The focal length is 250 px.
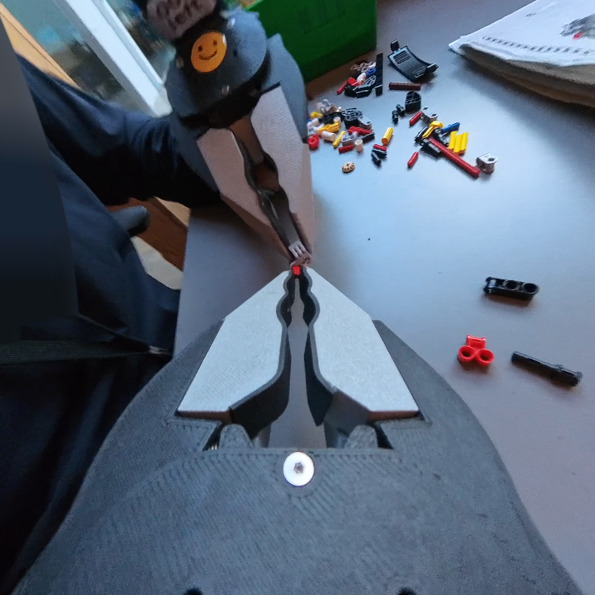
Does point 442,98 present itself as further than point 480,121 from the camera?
Yes

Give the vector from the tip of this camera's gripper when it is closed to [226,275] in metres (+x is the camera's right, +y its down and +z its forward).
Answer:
(-0.071, -0.008, 0.097)

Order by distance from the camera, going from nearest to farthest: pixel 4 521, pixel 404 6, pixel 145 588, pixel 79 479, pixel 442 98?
pixel 145 588, pixel 4 521, pixel 79 479, pixel 442 98, pixel 404 6

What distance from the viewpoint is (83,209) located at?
0.257 metres

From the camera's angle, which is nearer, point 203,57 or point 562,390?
point 562,390

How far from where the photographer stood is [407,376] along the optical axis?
0.244 ft

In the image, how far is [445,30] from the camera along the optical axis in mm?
310

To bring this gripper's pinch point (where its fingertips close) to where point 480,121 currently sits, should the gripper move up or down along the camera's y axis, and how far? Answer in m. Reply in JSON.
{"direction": "up", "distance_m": 0.139}

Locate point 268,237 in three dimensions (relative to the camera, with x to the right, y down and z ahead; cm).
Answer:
(-1.8, -3.8, 15.8)

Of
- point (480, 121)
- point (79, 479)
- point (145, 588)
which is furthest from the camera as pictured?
point (480, 121)

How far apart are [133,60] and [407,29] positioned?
17.103ft

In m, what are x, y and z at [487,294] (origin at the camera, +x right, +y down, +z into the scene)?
(0.114, -0.002, 0.150)

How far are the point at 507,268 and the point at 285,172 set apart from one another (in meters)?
0.147

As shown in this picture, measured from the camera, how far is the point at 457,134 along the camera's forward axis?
0.705 ft

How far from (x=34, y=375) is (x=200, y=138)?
0.209 metres

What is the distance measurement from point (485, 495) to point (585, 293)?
0.147 m

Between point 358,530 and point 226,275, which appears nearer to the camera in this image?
point 358,530

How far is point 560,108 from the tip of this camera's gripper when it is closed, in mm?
246

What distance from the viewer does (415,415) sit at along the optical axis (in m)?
0.064

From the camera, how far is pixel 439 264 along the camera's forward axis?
170 millimetres

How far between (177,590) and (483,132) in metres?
0.306

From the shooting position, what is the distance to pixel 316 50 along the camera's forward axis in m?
0.353

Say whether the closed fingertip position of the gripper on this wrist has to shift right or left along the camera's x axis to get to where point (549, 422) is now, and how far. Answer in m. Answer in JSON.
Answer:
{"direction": "right", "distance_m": 0.116}

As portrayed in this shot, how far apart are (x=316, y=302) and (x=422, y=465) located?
0.066m

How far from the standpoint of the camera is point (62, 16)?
9.624 feet

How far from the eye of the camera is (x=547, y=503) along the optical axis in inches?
4.06

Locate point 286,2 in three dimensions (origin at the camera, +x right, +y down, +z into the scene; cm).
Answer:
(-1.3, -36.6, 30.9)
